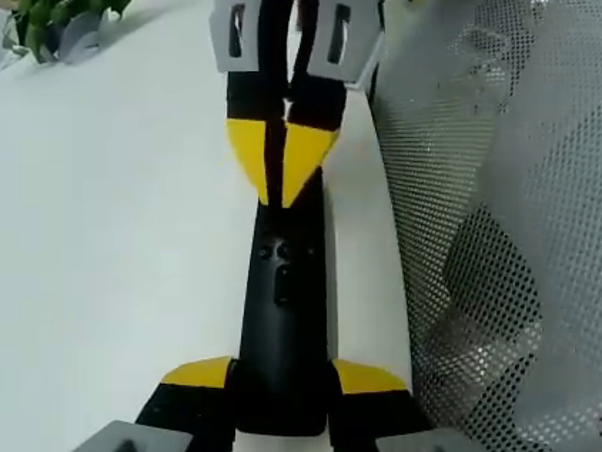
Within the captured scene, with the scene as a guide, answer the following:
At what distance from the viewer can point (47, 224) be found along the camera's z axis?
16.1 cm

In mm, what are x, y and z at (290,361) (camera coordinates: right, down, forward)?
(-4, 53, 108)

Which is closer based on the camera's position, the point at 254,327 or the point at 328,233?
the point at 254,327

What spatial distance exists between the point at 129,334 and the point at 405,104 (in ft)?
0.759

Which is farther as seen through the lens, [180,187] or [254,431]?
[180,187]

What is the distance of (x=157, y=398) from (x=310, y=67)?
0.435ft

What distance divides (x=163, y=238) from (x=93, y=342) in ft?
0.240

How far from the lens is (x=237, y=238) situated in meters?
0.164

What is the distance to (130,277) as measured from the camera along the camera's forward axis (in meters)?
0.145

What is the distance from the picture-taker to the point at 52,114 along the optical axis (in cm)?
25.5

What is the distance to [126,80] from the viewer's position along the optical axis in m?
0.292

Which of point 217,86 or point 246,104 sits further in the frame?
point 217,86

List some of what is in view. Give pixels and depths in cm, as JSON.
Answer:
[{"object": "small buttons", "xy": [284, 257], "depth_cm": 14.1}, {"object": "black remote control", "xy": [281, 314], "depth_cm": 12.5}]

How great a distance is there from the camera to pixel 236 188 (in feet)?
0.610

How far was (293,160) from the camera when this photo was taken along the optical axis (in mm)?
134

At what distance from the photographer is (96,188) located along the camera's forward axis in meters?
0.183

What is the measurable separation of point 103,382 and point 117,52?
49.5cm

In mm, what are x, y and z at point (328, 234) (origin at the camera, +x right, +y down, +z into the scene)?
(16, 5, 168)
